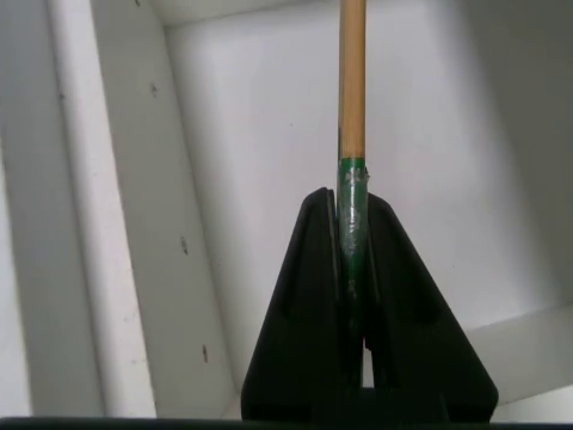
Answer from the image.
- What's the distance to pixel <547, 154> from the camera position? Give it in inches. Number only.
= 11.6
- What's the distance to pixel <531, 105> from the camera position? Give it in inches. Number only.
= 12.0
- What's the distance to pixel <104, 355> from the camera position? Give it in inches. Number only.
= 6.2
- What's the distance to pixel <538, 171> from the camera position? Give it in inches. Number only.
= 11.5
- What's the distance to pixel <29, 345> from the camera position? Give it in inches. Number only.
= 5.0
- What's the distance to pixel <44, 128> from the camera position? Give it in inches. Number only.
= 6.2
